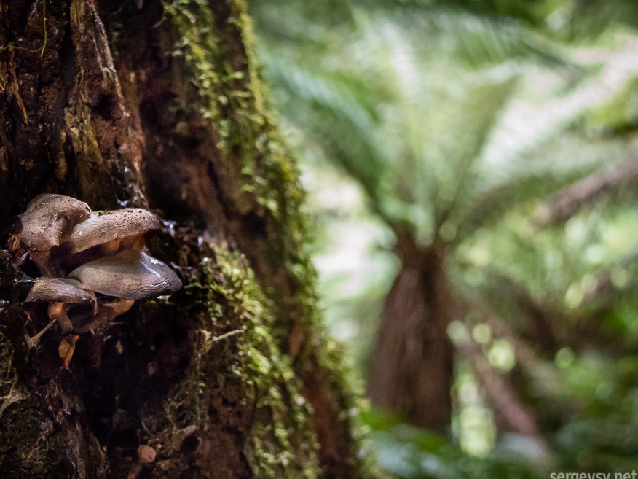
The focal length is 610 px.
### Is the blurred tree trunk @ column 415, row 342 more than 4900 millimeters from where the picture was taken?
No.

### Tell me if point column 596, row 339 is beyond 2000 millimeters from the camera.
Yes.

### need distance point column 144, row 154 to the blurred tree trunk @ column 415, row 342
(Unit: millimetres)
2579

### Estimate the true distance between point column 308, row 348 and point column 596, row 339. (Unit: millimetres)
3902

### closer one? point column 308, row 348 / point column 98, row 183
point column 98, row 183

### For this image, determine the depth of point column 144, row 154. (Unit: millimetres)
835

